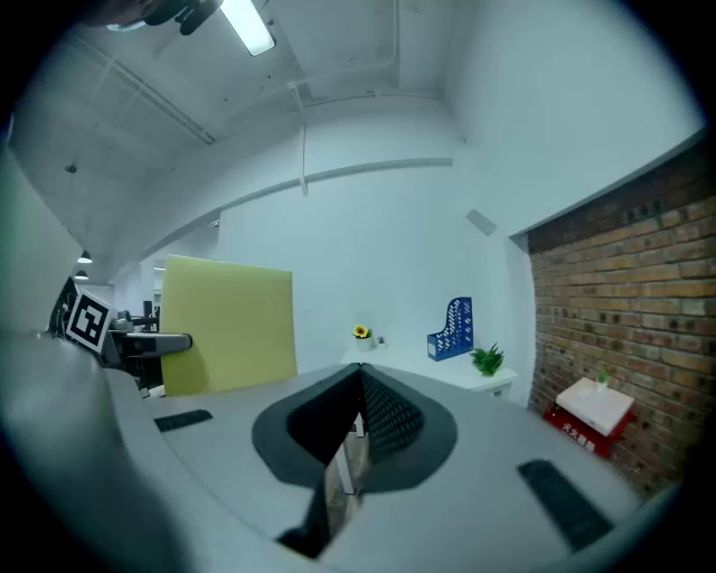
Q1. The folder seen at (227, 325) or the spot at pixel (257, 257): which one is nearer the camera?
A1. folder seen at (227, 325)

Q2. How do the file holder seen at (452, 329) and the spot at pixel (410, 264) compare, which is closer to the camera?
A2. file holder seen at (452, 329)

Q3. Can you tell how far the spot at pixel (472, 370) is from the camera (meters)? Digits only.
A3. 0.592

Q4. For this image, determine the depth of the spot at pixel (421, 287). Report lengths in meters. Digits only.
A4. 1.107

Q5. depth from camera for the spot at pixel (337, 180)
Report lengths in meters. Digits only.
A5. 1.230

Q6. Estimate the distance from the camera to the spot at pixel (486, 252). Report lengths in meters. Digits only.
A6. 1.045

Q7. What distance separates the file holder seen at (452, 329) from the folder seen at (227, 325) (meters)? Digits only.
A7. 0.947

